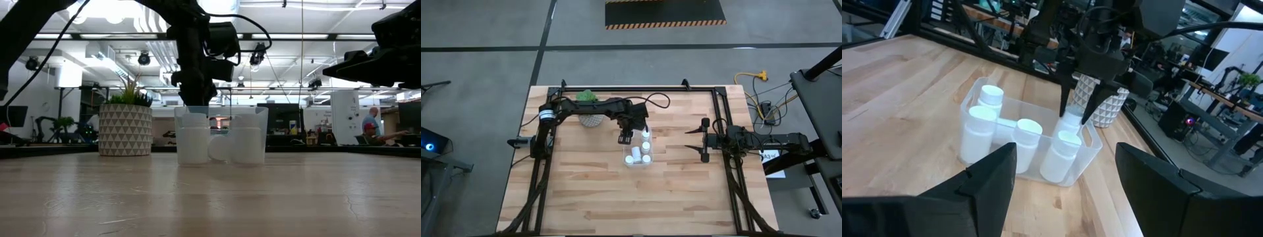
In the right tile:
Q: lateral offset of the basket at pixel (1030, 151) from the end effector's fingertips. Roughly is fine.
Left: 4 centimeters

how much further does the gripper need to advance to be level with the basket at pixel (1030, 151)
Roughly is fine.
~15 centimeters

